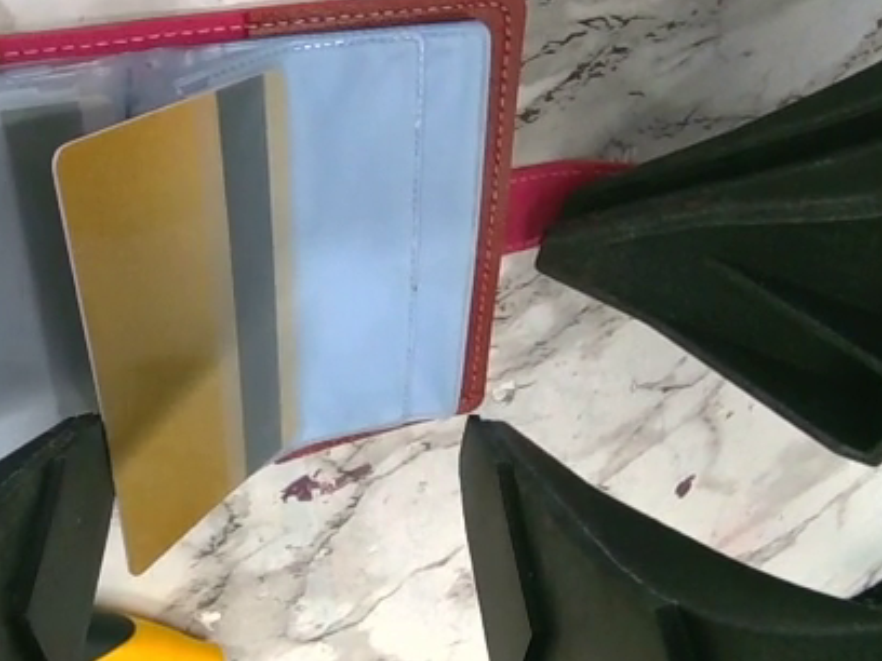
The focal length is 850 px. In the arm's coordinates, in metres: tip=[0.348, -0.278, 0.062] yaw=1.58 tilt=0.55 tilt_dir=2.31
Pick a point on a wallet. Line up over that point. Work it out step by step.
Wallet: pixel (372, 223)
Going straight down, the gripper lands at: (241, 372)
Error right in the picture ≈ 0.032 m
Error up in the picture ≈ 0.023 m
Picture right, in the arm's axes = (cos(yaw), sin(yaw)) = (cos(1.58), sin(1.58)) = (-0.009, 1.000)
Picture up, in the arm's axes = (-sin(yaw), cos(yaw)) = (-1.000, -0.009)
Move = error right × picture right + error up × picture up = 0.032 × (-0.009, 1.000) + 0.023 × (-1.000, -0.009) = (-0.023, 0.032) m
Goal = tip + move = (0.348, -0.278) + (-0.023, 0.032) = (0.325, -0.246) m
Distance to move = √((-0.023)² + 0.032²) = 0.039 m
Lined up before moving (within 0.02 m)? 0.039 ≥ 0.02, so no
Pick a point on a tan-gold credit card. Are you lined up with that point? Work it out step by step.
Tan-gold credit card: pixel (167, 309)
Going straight down, the gripper lands at: (241, 372)
Error right in the picture ≈ -0.015 m
Error up in the picture ≈ 0.020 m
Picture right, in the arm's axes = (cos(yaw), sin(yaw)) = (cos(1.58), sin(1.58)) = (-0.009, 1.000)
Picture up, in the arm's axes = (-sin(yaw), cos(yaw)) = (-1.000, -0.009)
Move = error right × picture right + error up × picture up = -0.015 × (-0.009, 1.000) + 0.020 × (-1.000, -0.009) = (-0.020, -0.015) m
Goal = tip + move = (0.348, -0.278) + (-0.020, -0.015) = (0.328, -0.293) m
Distance to move = √((-0.020)² + (-0.015)²) = 0.025 m
Lined up (within 0.02 m)? 0.025 ≥ 0.02, so no
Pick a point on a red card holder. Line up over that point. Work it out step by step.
Red card holder: pixel (383, 29)
Going straight down, the gripper lands at: (241, 372)
Error right in the picture ≈ 0.035 m
Error up in the picture ≈ 0.061 m
Picture right, in the arm's axes = (cos(yaw), sin(yaw)) = (cos(1.58), sin(1.58)) = (-0.009, 1.000)
Picture up, in the arm's axes = (-sin(yaw), cos(yaw)) = (-1.000, -0.009)
Move = error right × picture right + error up × picture up = 0.035 × (-0.009, 1.000) + 0.061 × (-1.000, -0.009) = (-0.061, 0.034) m
Goal = tip + move = (0.348, -0.278) + (-0.061, 0.034) = (0.287, -0.244) m
Distance to move = √((-0.061)² + 0.034²) = 0.070 m
Lined up before moving (within 0.02 m)? 0.070 ≥ 0.02, so no
